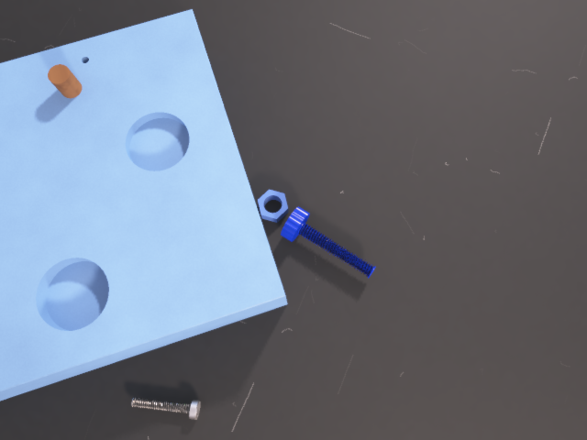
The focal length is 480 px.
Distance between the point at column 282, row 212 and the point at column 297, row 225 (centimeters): 1.7
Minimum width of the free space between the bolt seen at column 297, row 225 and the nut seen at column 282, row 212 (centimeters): 0.5
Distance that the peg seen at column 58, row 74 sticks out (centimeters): 1.4
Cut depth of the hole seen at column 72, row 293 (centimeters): 0.9
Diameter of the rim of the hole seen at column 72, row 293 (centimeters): 3.5
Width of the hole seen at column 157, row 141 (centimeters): 3.3
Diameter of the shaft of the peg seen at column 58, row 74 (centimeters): 1.1
